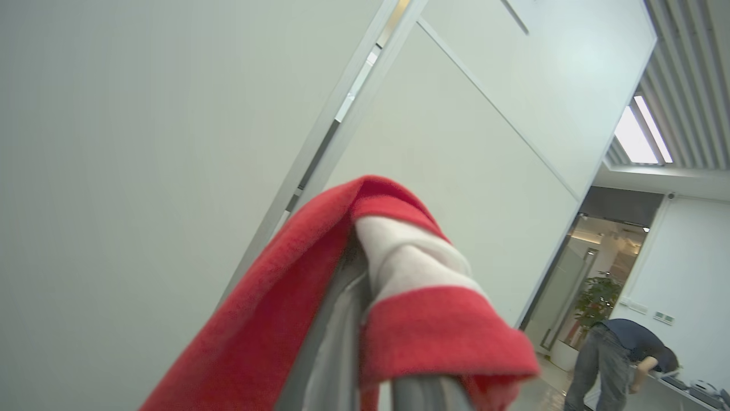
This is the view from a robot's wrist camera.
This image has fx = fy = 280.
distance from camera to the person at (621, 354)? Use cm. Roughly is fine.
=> 184 centimetres.
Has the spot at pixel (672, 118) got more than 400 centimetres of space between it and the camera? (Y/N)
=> N.
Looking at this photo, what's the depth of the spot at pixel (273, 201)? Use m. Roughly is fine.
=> Around 0.60 metres.
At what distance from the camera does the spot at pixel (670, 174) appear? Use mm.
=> Roughly 2492 millimetres.
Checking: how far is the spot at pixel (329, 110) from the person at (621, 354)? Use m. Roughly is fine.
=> Estimated: 2.55 metres.
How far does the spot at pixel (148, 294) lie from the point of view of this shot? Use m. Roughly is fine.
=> 0.53 metres.
